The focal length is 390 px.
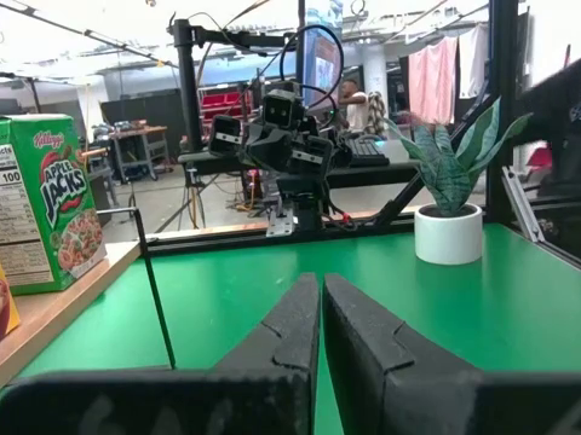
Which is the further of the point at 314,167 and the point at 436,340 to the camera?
the point at 314,167

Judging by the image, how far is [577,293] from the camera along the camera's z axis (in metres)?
0.474

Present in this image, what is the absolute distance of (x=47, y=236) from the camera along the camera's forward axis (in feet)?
0.861

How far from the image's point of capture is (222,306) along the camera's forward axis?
540mm

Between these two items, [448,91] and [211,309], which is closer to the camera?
[211,309]

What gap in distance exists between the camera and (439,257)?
58.8 centimetres

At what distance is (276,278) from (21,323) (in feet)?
1.326

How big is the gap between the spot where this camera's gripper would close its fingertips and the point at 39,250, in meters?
0.235

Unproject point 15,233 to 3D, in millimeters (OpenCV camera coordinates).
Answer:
(-185, 11, 257)

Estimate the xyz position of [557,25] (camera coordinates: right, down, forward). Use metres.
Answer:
(2.463, -1.772, 3.641)

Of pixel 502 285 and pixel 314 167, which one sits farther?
pixel 314 167

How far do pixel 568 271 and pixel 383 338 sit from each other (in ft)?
1.923

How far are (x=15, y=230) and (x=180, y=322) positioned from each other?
28.8cm

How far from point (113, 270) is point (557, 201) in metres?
0.785

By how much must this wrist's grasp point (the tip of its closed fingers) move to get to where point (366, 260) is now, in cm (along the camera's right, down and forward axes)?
(11.3, 4.9, 52.6)

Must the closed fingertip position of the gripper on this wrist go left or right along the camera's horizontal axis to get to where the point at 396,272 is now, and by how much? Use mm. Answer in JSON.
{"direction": "right", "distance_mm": 147}

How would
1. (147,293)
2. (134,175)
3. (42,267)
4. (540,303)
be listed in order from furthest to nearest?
1. (134,175)
2. (147,293)
3. (540,303)
4. (42,267)

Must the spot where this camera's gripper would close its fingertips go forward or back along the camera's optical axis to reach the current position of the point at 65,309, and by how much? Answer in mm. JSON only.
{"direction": "forward", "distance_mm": 138}

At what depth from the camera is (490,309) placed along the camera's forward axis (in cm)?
45.9

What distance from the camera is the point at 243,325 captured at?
1.588 ft

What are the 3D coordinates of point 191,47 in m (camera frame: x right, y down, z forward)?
(-0.298, -0.512, 1.176)

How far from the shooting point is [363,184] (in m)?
1.134

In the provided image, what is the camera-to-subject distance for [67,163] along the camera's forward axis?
0.293m

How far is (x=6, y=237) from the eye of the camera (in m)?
0.258

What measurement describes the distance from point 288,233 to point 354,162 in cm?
46.5

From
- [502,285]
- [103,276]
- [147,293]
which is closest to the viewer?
[103,276]

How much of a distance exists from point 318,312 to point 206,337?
42.1cm
